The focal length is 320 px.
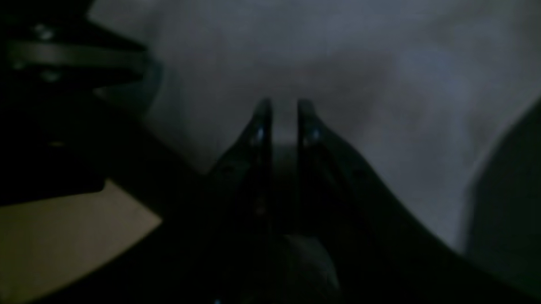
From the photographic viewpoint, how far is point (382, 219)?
2.46 inches

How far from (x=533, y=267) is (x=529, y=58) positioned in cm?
9.0

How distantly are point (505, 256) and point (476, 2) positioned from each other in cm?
11.3

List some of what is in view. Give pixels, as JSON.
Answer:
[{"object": "shirt", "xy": [353, 27]}]

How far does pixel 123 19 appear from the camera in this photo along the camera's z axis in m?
0.20

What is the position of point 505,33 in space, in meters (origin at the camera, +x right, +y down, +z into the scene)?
(0.100, -0.051, 0.126)

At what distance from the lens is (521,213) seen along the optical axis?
13.0 cm

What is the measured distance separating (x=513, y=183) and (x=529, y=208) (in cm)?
1.2

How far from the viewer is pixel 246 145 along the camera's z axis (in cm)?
8.9

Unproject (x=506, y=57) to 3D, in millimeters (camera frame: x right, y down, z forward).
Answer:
(99, -40, 125)

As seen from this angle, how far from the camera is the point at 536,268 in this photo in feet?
0.42

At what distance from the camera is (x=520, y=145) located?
0.414 feet

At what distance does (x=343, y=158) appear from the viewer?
8.0 centimetres

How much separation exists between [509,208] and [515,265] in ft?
0.08

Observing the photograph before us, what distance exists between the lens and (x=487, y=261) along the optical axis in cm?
13.6
